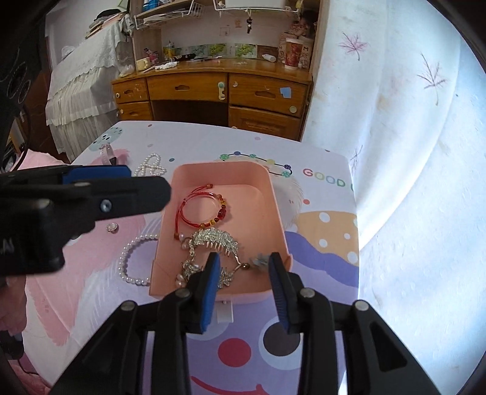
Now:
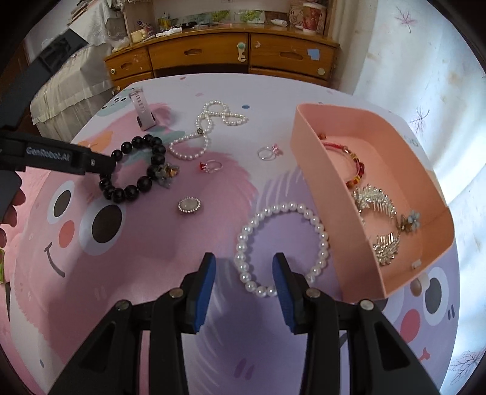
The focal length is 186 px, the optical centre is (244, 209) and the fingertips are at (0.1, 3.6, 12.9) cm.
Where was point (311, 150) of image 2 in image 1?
[170, 201]
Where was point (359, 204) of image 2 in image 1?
[194, 241]
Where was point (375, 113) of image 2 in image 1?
[259, 164]
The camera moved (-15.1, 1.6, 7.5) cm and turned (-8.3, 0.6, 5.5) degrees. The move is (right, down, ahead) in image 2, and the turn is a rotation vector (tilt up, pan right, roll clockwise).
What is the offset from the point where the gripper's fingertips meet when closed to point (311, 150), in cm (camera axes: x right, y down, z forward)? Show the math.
In image 1: (170, 201)
Lens distortion: too large to triangulate
Depth by eye ~ 14.0 cm
Right of the camera ~ 5.5 cm
Down from the camera ~ -4.8 cm
Offset = (right, down, depth) - fingertips = (5.5, -4.8, 14.0) - (0.1, 3.6, 12.9) = (5.4, -8.4, 1.1) cm
Between the fingers? no
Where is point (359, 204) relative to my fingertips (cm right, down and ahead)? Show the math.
In image 1: (194, 241)
Lens distortion: too large to triangulate
Depth by eye ~ 13.2 cm
Right of the camera ~ 9.5 cm
Down from the camera ~ -0.4 cm
Offset = (right, down, depth) - fingertips = (9.5, -0.4, 13.2) - (0.1, 3.6, 12.9) = (9.4, -4.0, 0.3) cm
Between the fingers? no
